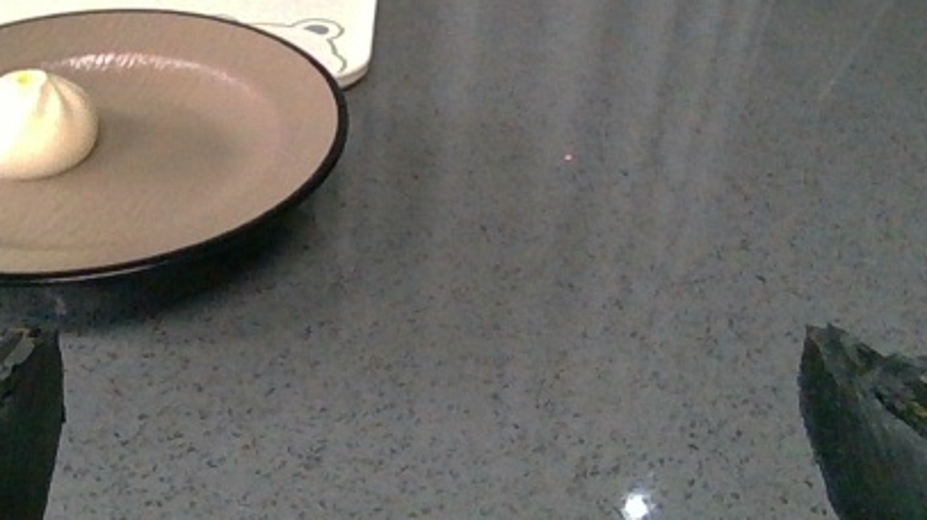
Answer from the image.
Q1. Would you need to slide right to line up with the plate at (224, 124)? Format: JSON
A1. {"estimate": false}

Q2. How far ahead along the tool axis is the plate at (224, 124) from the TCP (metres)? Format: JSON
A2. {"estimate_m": 0.301}

